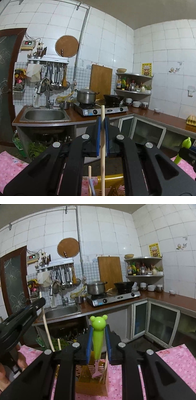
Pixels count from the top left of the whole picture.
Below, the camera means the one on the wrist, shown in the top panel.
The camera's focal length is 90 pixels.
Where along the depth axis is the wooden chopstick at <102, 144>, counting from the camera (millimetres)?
112
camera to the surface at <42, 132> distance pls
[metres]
0.750
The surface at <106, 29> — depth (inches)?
58.0
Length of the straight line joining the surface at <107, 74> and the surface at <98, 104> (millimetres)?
628
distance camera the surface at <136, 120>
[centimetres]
128.7
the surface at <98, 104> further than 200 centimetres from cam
No.
